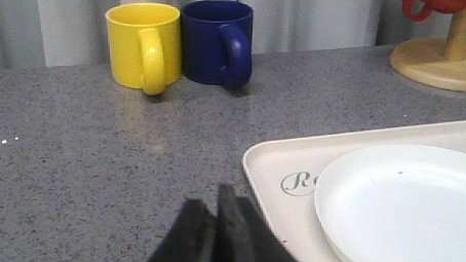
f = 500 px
If you traced a finger across the picture starting from its right side, would it hit the blue mug at 217,26 after the yellow mug at 144,29?
(a) no
(b) yes
-> (a)
If some code reports x(the yellow mug at 144,29) > x(the blue mug at 217,26) for this photo, which way across the image, right or left, does its x-axis run?
(a) right
(b) left
-> (b)
